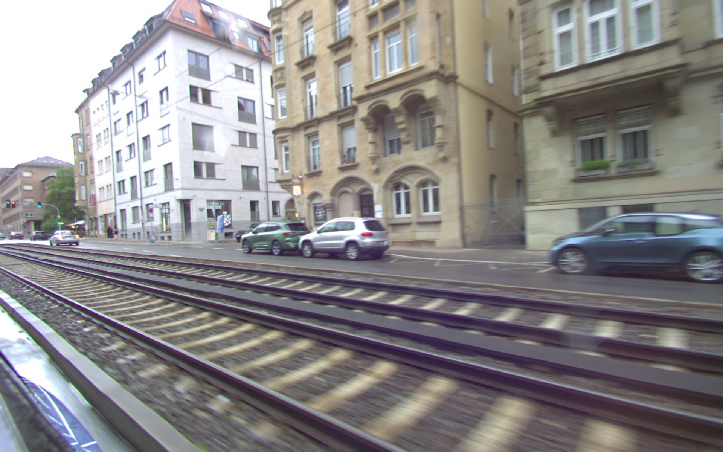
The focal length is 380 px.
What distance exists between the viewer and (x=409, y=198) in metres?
21.8

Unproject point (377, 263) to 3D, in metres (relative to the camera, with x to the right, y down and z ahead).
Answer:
(0.83, 1.43, 14.38)

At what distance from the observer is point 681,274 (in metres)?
8.38

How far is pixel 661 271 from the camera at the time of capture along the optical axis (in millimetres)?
8615

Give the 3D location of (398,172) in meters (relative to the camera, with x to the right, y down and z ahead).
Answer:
(2.14, -2.55, 18.83)

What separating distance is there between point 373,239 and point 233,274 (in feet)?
17.8

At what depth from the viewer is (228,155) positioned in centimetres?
3847

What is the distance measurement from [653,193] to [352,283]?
420 inches

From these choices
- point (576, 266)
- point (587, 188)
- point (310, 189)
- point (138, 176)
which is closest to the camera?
point (576, 266)

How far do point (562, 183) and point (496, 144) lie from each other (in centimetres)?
707

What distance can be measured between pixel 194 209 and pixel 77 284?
83.3ft

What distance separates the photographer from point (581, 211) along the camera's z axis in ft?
45.4

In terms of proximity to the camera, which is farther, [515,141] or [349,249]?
[515,141]

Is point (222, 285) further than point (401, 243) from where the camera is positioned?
No

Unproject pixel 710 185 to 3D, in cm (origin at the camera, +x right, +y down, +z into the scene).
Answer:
(1068, -115, 1131)

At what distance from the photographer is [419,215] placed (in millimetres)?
18500

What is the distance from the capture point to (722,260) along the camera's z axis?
7.95 metres

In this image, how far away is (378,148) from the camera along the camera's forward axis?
19.6 metres

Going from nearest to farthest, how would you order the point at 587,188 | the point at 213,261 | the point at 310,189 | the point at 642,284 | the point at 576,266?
1. the point at 642,284
2. the point at 576,266
3. the point at 587,188
4. the point at 213,261
5. the point at 310,189

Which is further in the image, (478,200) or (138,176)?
(138,176)

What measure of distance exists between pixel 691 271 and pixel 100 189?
6042 cm

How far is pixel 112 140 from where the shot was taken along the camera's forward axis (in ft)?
153

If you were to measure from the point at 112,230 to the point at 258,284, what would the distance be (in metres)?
43.1
